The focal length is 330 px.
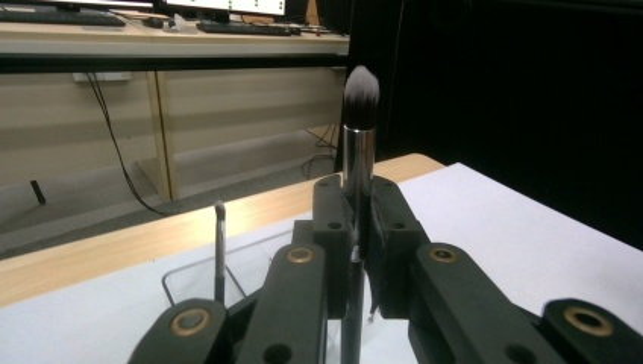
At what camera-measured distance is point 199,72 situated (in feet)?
4.564

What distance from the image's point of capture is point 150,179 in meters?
1.628

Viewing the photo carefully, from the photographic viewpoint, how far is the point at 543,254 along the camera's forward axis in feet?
1.520

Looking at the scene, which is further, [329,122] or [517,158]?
[329,122]

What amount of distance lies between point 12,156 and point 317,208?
4.751 ft

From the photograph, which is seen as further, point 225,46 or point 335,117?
point 335,117

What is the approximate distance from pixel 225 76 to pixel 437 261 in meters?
1.554

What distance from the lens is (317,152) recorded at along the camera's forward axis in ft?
7.482

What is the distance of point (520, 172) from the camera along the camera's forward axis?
3.682ft

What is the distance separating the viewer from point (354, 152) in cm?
8.7

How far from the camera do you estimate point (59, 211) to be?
1452 millimetres

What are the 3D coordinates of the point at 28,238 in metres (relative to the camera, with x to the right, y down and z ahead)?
(-1.173, 0.226, 1.301)

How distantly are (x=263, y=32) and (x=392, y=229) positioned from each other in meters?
1.703

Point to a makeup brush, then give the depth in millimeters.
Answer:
[360,160], 88 millimeters

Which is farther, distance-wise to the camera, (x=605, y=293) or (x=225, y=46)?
(x=225, y=46)

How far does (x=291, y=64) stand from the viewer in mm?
1182

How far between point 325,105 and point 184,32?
33.82 inches

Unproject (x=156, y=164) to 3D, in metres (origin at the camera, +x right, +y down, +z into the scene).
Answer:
(-0.737, -0.079, 1.461)
